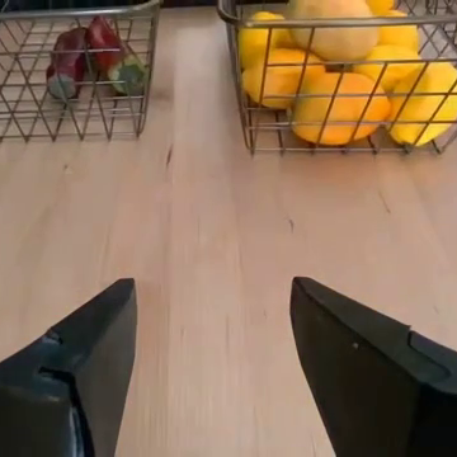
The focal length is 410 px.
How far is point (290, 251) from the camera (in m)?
0.282
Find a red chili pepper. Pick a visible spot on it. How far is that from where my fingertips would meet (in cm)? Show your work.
Where the fingertips would meet: at (214, 297), depth ≈ 10.9 cm
Red chili pepper: at (74, 37), depth ≈ 41.2 cm
Ahead = object depth − fingertip depth = 41.2 − 10.9 = 30.3 cm
Right of the fingertips ≈ -11.1 cm
Down from the fingertips ≈ -20.9 cm
Straight-line distance = √(ahead² + right² + down²) = √(30.3² + (-11.1)² + (-20.9)²) = 38.4 cm
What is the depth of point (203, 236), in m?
0.294
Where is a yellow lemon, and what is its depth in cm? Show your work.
Location: (384, 55)
Edge pixels: (373, 49), (401, 79)
Size in the image = √((401 − 373)² + (79 − 49)²) = 41 px
Physical size ≈ 3.2 cm
Depth = focal length × physical size ÷ size in the image = 410 × 3.2 ÷ 41 = 32.0 cm
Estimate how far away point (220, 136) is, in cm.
36.1
